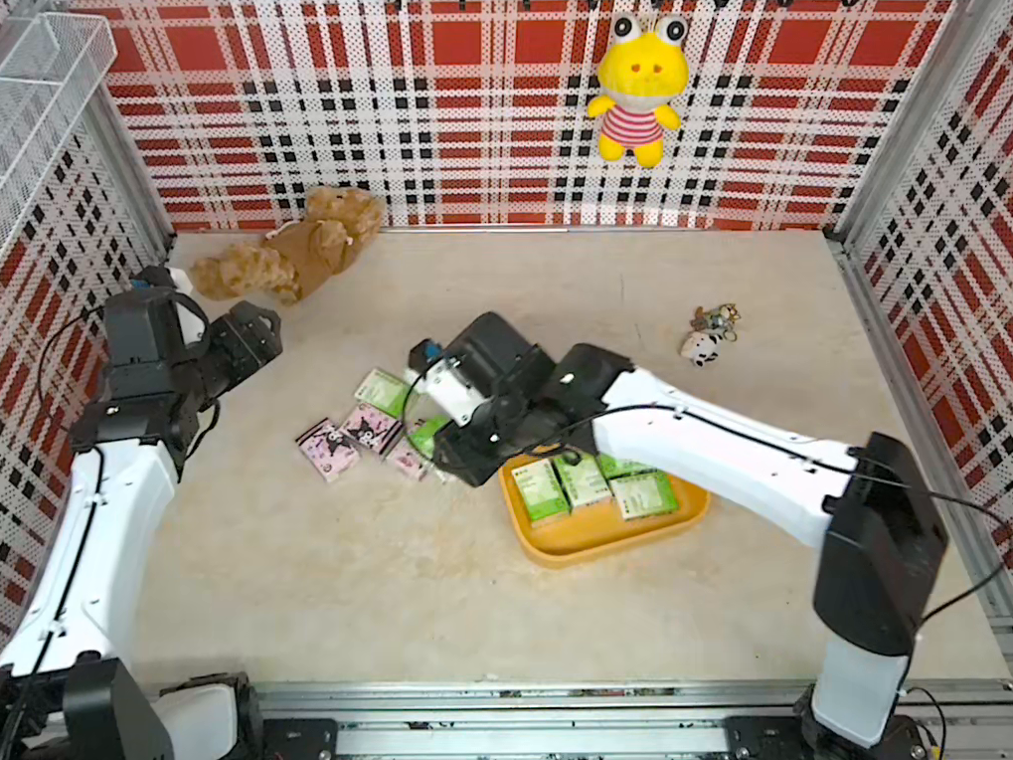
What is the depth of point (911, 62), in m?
1.03
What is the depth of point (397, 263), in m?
1.21
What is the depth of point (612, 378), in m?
0.59
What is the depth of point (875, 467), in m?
0.48
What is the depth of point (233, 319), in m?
0.73
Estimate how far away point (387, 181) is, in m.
1.23
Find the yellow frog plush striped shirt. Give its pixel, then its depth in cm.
(645, 68), 92.5 cm
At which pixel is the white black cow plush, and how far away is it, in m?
(700, 348), 1.061 m
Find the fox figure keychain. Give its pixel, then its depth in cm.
(724, 318), 110.3 cm
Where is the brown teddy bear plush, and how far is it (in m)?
(288, 261), 1.074 m
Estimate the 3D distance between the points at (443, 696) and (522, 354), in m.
0.44
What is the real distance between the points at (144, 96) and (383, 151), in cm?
35.7
